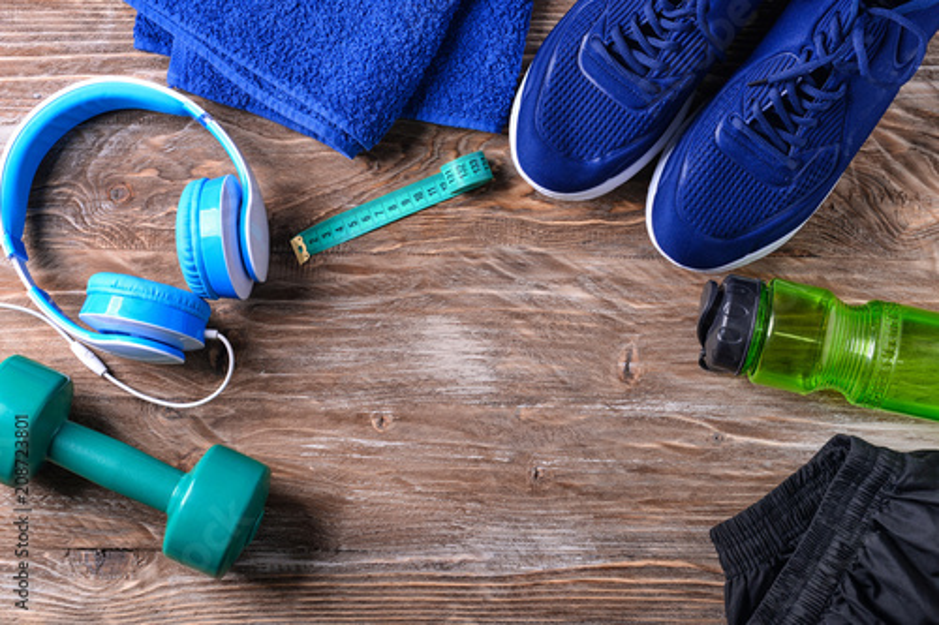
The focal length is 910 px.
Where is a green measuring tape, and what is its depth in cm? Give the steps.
Position in the image: (395, 205)
Opposite edges: (293, 250), (487, 164)
Size in the image = √((487 − 293)² + (250 − 164)²) = 212 px
Actual size ≈ 15.3 cm
Depth = focal length × actual size / size in the image = 910 × 15.3 / 212 = 65.7 cm
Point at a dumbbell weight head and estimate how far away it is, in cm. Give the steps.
Position in the image: (216, 511)
Opposite edges: (188, 565), (243, 455)
Size in the image = √((243 − 188)² + (565 − 455)²) = 123 px
Actual size ≈ 7.8 cm
Depth = focal length × actual size / size in the image = 910 × 7.8 / 123 = 57.7 cm
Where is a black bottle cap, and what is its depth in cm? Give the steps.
Position in the image: (727, 323)
Opposite edges: (718, 372), (738, 276)
Size in the image = √((738 − 718)² + (372 − 276)²) = 98 px
Actual size ≈ 6.5 cm
Depth = focal length × actual size / size in the image = 910 × 6.5 / 98 = 60.4 cm
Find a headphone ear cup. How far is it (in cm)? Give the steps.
Position in the image: (145, 310)
Opposite edges: (87, 295), (203, 325)
Size in the image = √((203 − 87)² + (325 − 295)²) = 120 px
Actual size ≈ 7.7 cm
Depth = focal length × actual size / size in the image = 910 × 7.7 / 120 = 58.4 cm
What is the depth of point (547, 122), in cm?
61.8
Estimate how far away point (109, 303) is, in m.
0.57
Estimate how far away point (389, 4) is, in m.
0.64
